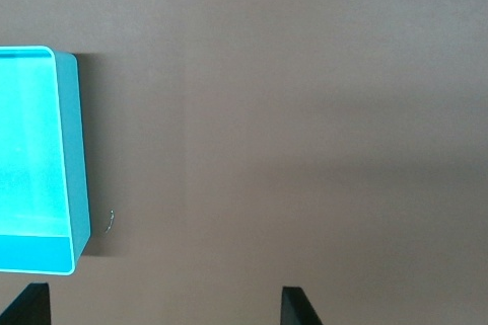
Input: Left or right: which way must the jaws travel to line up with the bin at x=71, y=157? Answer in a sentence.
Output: From the hand's current position, the bin at x=71, y=157 is to the left.
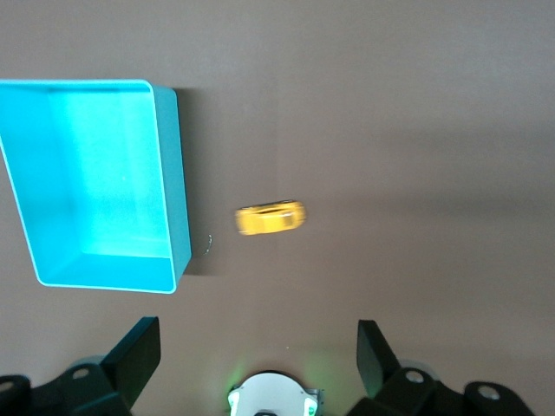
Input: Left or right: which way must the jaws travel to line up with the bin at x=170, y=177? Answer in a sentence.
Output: From the hand's current position, the bin at x=170, y=177 is to the left.
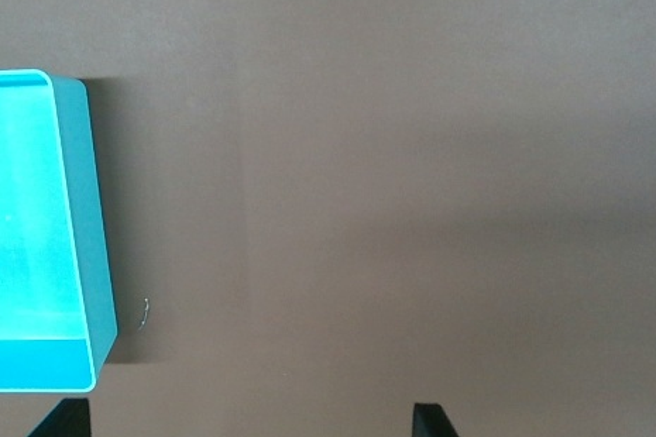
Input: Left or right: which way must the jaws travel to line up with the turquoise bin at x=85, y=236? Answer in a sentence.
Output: From the hand's current position, the turquoise bin at x=85, y=236 is to the left.
